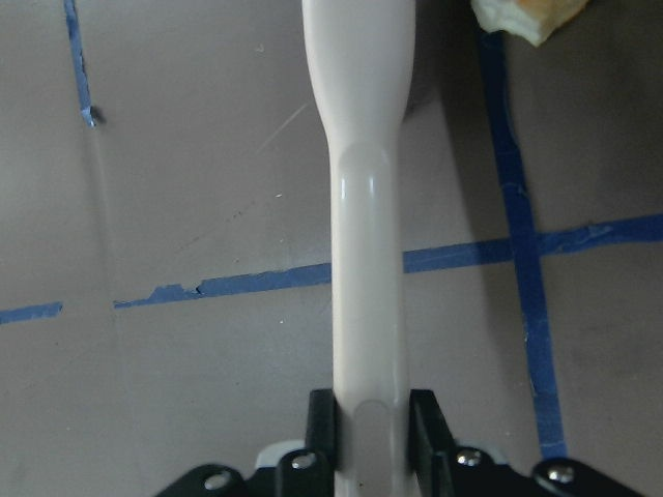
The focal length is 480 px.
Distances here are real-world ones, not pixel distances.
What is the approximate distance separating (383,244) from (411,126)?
91 mm

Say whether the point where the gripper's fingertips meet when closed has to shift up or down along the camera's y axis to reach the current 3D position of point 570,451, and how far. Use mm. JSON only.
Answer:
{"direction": "down", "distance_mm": 26}

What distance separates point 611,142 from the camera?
0.598ft

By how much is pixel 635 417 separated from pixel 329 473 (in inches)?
5.56

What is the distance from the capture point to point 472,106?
203 millimetres

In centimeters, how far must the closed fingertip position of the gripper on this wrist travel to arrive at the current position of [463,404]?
7.3

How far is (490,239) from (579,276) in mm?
37

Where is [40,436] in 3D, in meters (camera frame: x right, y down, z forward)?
(-0.220, 0.140, 0.359)

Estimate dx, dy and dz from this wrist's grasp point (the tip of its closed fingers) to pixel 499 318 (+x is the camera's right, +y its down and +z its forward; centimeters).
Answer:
(5.9, -2.8, 4.6)

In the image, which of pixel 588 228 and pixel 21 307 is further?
pixel 21 307

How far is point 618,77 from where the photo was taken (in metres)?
0.179

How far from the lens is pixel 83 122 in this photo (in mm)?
308

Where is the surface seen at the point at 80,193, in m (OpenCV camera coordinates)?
(-0.167, -0.038, 0.315)

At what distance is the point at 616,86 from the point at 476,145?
5.5 centimetres

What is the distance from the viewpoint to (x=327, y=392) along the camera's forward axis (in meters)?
0.154

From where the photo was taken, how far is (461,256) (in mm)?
211

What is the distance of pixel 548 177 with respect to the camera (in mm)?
193

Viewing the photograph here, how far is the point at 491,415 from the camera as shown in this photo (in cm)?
21.2

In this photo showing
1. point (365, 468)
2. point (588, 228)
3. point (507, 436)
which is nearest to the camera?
point (365, 468)

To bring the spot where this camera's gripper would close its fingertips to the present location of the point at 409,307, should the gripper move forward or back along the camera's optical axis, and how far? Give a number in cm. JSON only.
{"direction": "forward", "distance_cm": 6.3}

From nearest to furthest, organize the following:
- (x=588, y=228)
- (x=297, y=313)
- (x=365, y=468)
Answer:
1. (x=365, y=468)
2. (x=588, y=228)
3. (x=297, y=313)

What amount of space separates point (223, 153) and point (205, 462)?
18.3cm

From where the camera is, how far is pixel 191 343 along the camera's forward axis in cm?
28.4

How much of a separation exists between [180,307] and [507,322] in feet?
0.602

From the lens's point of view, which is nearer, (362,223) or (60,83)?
(362,223)

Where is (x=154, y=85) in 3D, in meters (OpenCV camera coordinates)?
(-0.104, -0.096, 0.279)

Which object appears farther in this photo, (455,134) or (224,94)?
(224,94)
